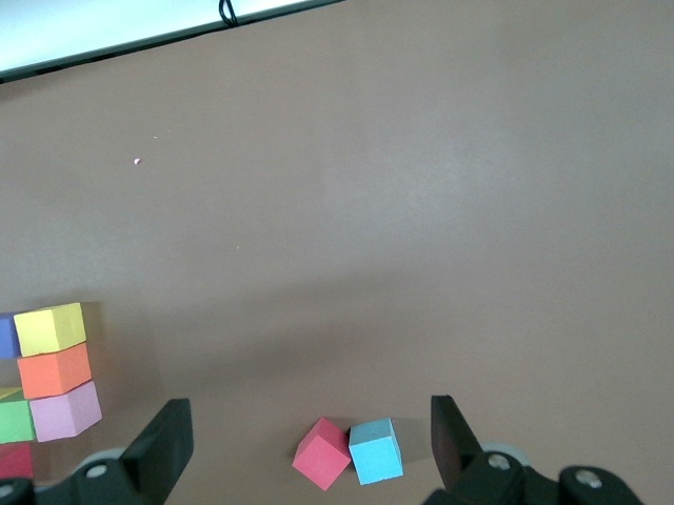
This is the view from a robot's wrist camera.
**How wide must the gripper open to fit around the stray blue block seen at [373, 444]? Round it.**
~0.07 meters

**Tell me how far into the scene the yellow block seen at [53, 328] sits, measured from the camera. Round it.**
~0.58 meters

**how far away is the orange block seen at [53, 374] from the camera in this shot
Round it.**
~0.58 meters

